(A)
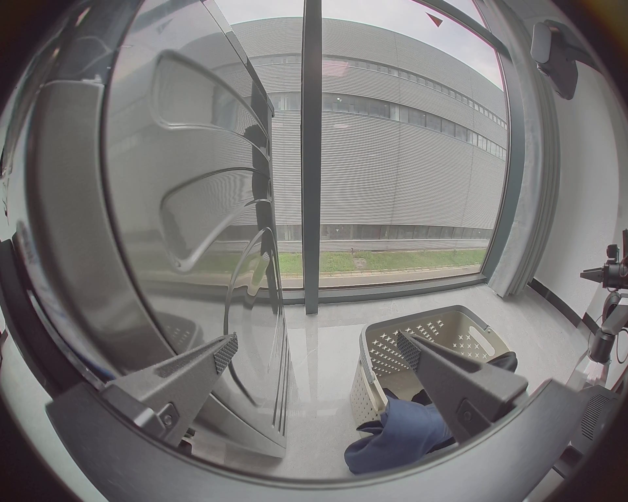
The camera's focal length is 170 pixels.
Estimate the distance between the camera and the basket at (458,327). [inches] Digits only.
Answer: 15.9
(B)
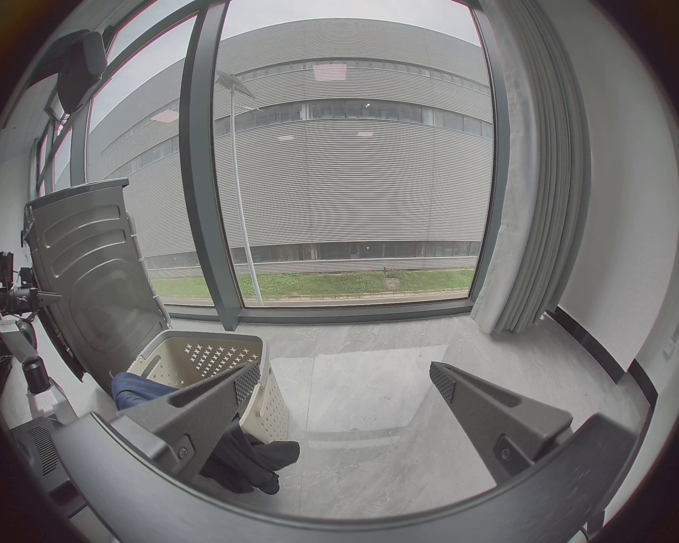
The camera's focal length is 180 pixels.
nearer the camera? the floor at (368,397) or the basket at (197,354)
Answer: basket
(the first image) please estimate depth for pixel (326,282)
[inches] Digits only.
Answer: 39.1
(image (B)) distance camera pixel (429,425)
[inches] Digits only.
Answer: 18.1
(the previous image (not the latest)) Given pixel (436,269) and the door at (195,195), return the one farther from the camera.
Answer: pixel (436,269)
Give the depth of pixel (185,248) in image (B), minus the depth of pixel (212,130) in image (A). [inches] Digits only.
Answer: 29.6
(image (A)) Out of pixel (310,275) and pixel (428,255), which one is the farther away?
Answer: pixel (428,255)
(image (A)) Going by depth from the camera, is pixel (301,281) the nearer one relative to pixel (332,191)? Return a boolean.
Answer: False
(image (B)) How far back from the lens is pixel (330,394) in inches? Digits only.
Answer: 23.8
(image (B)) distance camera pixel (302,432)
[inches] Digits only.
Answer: 18.5
